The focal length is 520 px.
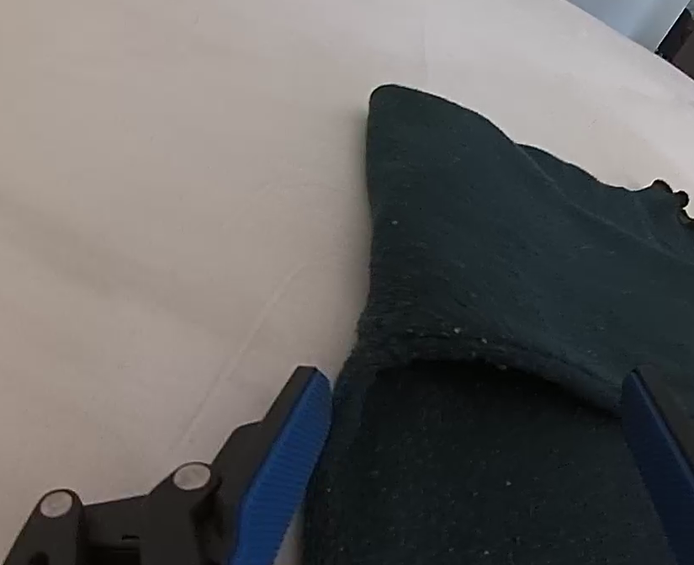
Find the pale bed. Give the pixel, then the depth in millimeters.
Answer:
(52, 159), 156 millimeters

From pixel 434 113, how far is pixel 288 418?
164 millimetres

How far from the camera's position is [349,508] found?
0.372ft

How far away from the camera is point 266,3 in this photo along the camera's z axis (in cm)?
31.2

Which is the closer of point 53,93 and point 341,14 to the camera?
point 53,93

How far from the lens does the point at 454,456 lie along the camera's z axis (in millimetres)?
129

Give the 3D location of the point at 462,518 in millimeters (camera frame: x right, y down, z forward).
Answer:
(26, 59, 117)

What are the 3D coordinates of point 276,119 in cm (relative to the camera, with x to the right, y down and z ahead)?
(-3.3, -7.0, 21.7)

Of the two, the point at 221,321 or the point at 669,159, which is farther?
the point at 669,159

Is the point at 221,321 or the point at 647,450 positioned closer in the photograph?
the point at 647,450

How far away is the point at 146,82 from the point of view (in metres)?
0.205

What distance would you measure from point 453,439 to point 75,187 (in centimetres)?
13.9

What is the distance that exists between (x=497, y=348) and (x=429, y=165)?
0.268ft

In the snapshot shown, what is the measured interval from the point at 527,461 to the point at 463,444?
0.80 inches

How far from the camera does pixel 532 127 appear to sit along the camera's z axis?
1.040 ft

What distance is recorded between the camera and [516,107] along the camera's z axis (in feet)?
1.099

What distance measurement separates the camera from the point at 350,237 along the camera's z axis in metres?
0.180

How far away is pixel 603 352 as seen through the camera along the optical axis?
16.5 cm
